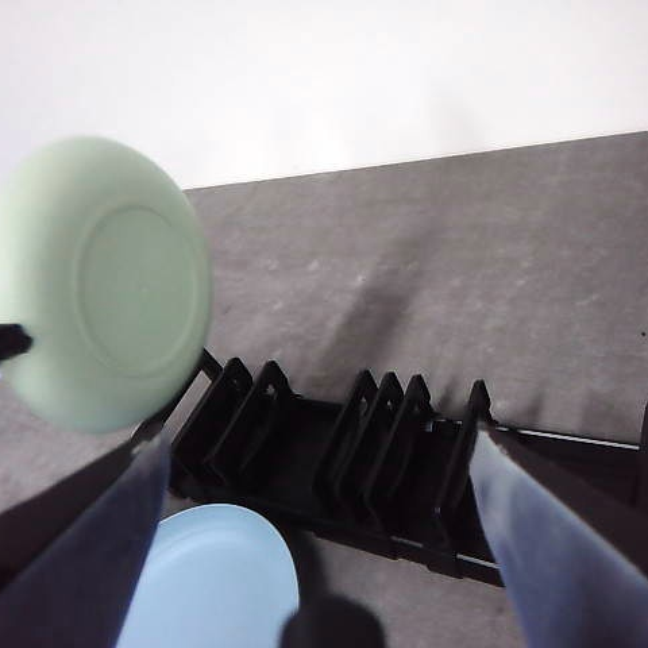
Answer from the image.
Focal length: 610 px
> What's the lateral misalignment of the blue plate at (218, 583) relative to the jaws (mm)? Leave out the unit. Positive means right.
-83
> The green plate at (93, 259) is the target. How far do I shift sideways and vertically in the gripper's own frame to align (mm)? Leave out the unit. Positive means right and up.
(-137, -26)
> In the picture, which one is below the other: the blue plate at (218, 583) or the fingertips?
the blue plate at (218, 583)
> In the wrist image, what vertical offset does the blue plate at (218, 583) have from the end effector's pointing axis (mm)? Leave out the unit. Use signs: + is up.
-300
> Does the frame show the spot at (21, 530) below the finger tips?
yes
